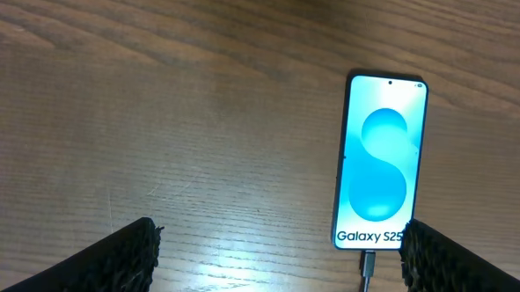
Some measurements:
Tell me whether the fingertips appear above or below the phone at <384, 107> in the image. Below.
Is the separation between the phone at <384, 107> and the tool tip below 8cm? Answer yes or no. No.
